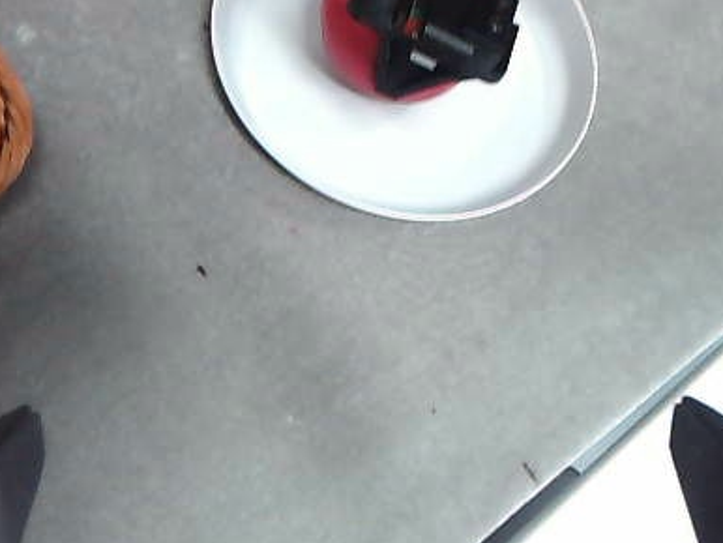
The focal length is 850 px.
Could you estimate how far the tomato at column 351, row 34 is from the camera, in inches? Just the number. 14
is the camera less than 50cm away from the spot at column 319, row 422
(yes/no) yes
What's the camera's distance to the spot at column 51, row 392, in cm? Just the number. 33
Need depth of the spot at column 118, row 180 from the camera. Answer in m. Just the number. 0.36
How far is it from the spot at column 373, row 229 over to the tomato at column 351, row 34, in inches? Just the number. 3
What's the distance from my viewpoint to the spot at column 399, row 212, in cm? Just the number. 37
